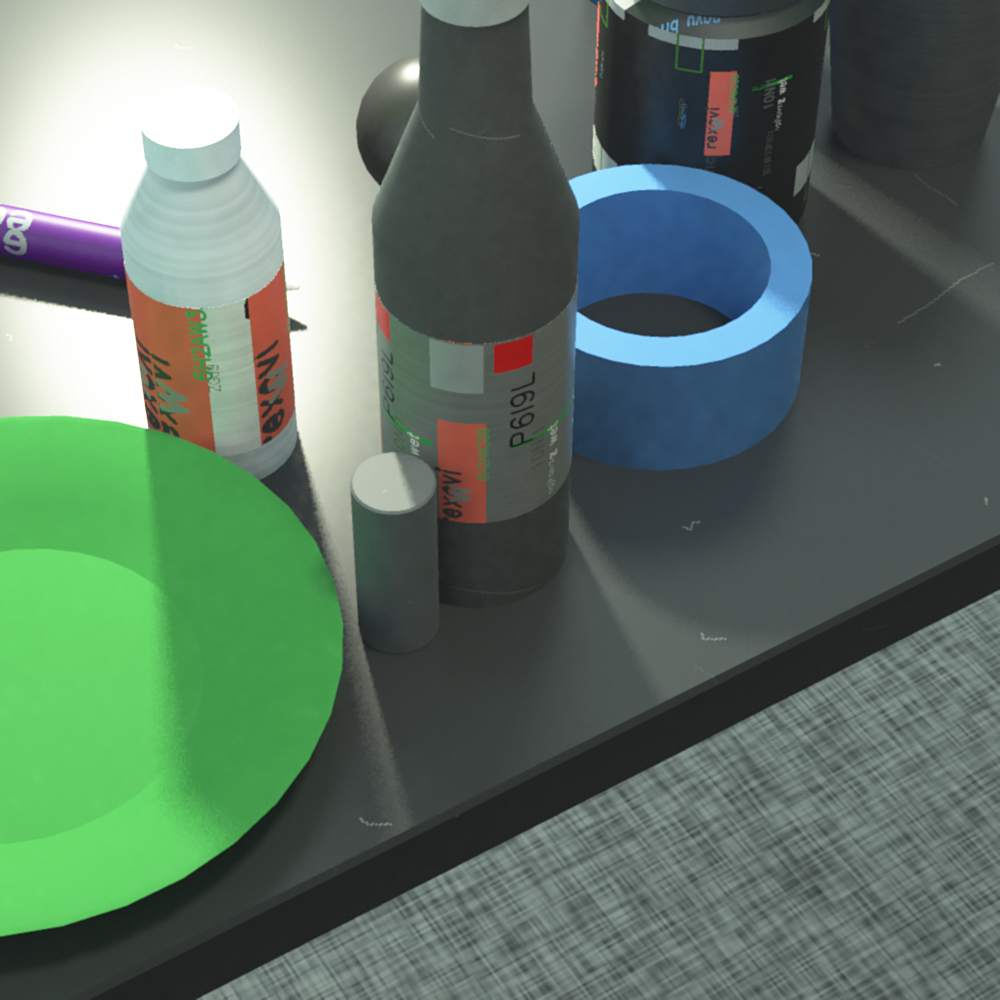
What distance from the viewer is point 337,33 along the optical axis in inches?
39.70

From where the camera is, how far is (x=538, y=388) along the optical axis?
2.407 feet

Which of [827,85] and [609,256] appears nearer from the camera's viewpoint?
[609,256]

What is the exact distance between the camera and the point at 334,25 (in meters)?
1.012

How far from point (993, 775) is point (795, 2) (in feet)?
3.108

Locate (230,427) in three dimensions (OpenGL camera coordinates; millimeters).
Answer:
(-88, 24, -812)

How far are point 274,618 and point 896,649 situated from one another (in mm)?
1053

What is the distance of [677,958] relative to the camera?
1585 millimetres

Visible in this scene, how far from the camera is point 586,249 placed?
2.871ft

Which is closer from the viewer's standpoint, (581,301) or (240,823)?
(240,823)

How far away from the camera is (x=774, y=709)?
5.661 ft

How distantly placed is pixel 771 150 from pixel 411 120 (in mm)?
220

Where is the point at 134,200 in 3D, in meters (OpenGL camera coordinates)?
(-0.113, 0.093, -0.769)

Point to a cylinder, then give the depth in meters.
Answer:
(395,551), 0.747 meters

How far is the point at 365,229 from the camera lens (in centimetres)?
92.4

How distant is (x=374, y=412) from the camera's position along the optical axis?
85.7 centimetres

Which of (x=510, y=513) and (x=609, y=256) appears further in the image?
(x=609, y=256)

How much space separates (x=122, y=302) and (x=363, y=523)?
0.196 meters
